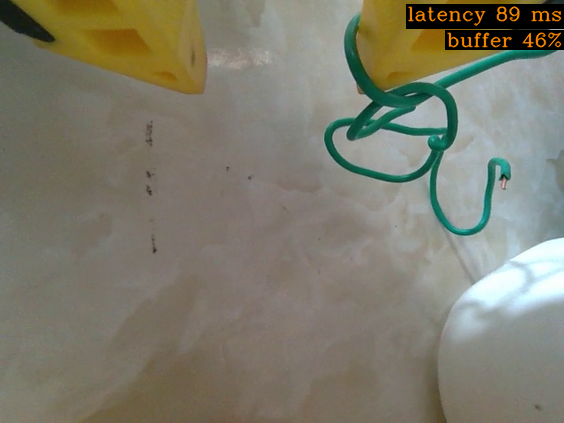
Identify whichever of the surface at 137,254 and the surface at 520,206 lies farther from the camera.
The surface at 520,206.
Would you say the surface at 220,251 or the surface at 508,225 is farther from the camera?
The surface at 508,225.
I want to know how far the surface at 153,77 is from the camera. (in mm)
About 79 millimeters.
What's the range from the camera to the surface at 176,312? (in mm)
About 96 millimeters.
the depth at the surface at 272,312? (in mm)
About 111 millimeters.
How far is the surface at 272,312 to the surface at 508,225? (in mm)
About 150 millimeters.
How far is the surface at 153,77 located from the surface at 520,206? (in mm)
About 207 millimeters.
